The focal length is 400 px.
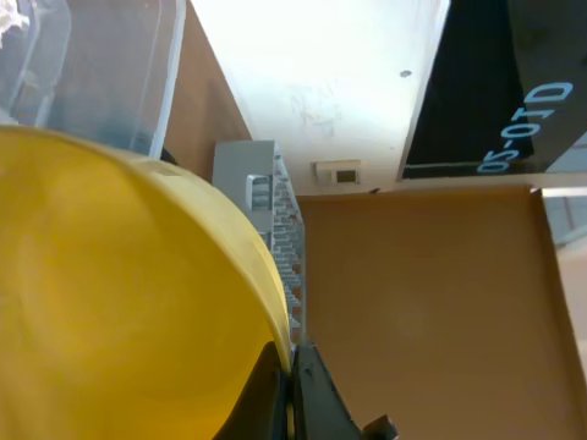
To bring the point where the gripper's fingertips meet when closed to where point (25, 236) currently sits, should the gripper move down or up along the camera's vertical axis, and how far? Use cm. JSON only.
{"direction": "up", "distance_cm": 2.9}

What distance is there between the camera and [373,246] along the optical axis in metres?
1.179

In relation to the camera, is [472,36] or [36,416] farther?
[472,36]

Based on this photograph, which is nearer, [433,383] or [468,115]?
[468,115]

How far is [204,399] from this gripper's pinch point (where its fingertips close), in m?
0.059

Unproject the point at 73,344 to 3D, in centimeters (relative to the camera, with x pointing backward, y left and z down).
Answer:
(-13.7, 7.6, 4.3)

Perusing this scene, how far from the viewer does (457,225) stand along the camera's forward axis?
1171mm

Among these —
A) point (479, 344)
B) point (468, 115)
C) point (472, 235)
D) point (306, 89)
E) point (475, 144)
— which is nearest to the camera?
point (306, 89)

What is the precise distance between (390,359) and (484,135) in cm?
60.8

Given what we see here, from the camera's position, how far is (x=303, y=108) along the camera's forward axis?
32.99 inches

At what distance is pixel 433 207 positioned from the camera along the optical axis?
3.939 ft

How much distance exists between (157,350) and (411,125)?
2.822ft

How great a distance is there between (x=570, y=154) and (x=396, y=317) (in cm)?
60.8

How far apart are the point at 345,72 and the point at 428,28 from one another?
15.9 centimetres

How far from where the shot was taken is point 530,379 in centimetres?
99.8

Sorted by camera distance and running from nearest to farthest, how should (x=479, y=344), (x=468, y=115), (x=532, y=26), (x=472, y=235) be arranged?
(x=532, y=26)
(x=468, y=115)
(x=479, y=344)
(x=472, y=235)

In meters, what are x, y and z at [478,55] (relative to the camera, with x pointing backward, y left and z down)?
(-0.684, -0.321, -0.285)

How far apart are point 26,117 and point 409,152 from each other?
884mm

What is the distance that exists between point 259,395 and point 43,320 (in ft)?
0.339

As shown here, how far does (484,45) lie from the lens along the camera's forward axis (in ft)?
2.176

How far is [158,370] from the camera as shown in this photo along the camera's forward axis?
0.458 feet

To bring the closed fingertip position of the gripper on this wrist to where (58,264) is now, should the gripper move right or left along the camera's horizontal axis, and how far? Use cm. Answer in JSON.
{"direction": "left", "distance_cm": 7.6}

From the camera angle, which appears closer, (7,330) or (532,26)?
(7,330)

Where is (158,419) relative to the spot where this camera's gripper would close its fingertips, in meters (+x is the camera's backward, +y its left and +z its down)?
(-0.043, 0.046, 0.036)

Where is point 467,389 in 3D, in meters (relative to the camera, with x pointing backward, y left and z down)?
(-0.997, -0.441, 0.429)

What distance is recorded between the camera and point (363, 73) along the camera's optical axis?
0.733 metres

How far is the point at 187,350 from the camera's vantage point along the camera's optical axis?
0.448 ft
